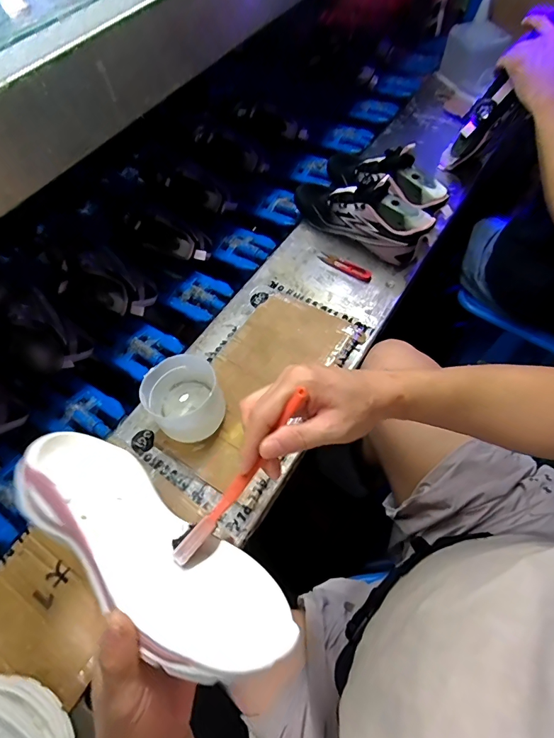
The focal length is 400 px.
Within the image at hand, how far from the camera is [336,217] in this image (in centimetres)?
68.3

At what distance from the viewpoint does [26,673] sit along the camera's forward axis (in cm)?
41.7

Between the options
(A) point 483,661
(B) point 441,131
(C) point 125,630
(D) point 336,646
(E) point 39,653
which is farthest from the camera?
(B) point 441,131

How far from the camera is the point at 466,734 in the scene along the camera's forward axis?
10.33 inches

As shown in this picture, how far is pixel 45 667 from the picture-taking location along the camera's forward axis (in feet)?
1.381

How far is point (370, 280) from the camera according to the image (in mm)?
669

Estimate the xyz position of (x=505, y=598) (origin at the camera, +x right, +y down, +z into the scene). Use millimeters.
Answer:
(175, 175, 305)

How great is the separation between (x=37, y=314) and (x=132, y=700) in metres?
0.560

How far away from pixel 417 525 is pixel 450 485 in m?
0.073

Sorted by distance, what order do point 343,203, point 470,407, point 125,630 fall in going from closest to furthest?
point 125,630
point 470,407
point 343,203

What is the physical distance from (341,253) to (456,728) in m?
0.620

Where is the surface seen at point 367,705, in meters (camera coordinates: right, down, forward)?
(0.075, 0.280, 0.333)

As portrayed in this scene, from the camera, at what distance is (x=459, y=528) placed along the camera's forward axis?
19.30 inches

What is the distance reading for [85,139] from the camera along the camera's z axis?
0.365 meters

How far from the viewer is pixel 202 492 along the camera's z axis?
1.672 ft

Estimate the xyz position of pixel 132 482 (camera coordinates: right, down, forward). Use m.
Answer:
(-0.128, 0.101, 0.355)

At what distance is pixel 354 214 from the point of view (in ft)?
2.151

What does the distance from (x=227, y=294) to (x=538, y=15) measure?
0.641 meters

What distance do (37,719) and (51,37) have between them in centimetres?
60.9

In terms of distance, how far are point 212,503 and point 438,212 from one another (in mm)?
580

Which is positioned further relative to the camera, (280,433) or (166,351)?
(166,351)

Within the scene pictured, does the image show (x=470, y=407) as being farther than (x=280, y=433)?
Yes

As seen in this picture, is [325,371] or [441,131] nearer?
[325,371]
